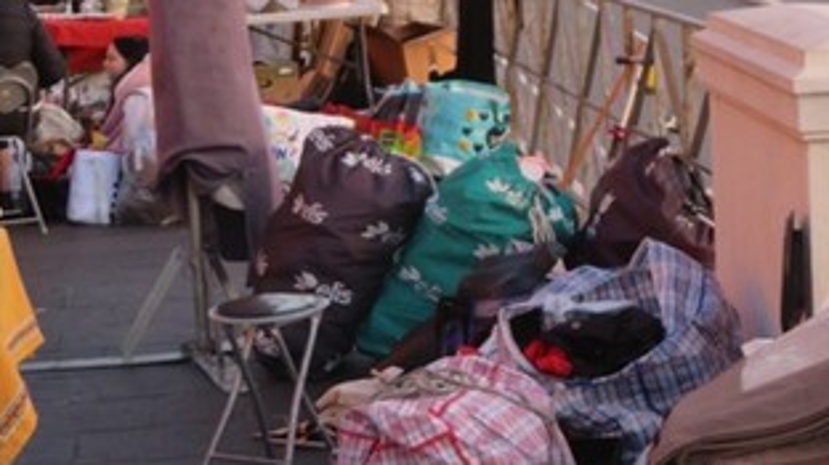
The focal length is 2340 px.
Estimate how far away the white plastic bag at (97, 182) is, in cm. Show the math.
Opposite edges: (93, 148), (93, 226)
Physical size ≈ 34.6 cm
Size in the image = 226 - 148 = 78 px
Distance = focal length · physical size / size in the image = 2340 · 34.6 / 78 = 1038.0 cm
